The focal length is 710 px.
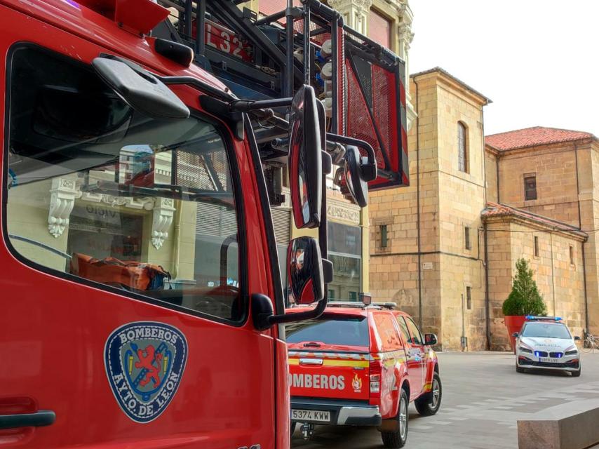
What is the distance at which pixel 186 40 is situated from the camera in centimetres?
420

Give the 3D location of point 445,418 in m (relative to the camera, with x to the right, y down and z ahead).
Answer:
(2.34, 3.11, 11.31)

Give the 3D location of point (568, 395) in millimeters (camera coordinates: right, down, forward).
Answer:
(5881, 3734, 15430)

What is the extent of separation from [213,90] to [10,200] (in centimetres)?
104

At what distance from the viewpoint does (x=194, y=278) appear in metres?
2.74

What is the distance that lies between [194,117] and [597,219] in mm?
47846

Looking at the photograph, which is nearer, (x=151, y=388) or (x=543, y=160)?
(x=151, y=388)

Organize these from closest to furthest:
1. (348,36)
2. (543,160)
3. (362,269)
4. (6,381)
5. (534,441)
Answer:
(6,381), (348,36), (534,441), (362,269), (543,160)

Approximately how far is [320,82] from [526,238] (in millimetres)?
35956

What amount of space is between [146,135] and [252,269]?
739mm

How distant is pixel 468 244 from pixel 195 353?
35.6 meters

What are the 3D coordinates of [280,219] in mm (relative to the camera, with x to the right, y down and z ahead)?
(-174, -49, 6617)

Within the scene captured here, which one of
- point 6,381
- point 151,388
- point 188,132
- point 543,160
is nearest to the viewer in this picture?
point 6,381

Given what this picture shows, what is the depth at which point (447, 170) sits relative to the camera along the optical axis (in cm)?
3619

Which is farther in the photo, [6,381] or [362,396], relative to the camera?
[362,396]

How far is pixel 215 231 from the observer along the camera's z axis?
2891 millimetres

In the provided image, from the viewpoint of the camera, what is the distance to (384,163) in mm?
5359

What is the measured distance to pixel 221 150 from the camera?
9.75ft

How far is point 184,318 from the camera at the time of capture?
259 centimetres

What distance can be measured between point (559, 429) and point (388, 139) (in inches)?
163

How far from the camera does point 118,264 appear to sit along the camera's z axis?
2436mm

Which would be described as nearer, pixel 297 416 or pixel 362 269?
pixel 297 416

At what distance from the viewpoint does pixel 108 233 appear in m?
2.45
